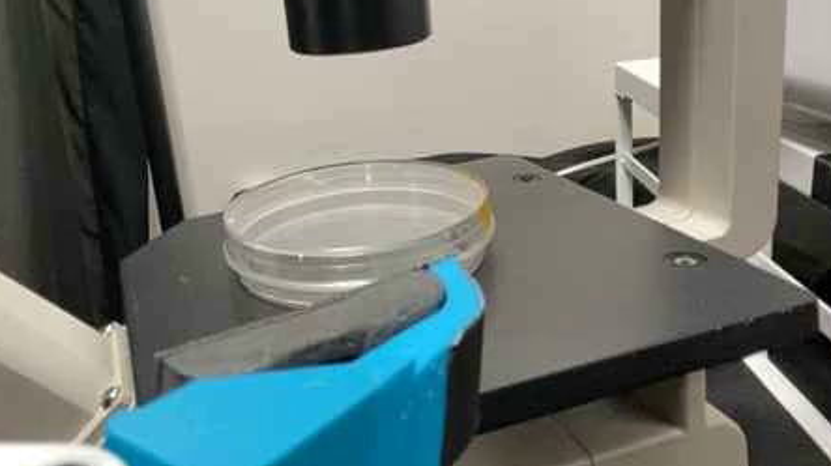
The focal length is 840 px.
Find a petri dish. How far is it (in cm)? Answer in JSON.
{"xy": [317, 234], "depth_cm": 27.6}
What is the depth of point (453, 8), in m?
0.978
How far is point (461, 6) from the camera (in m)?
0.978
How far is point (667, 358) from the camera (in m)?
0.217
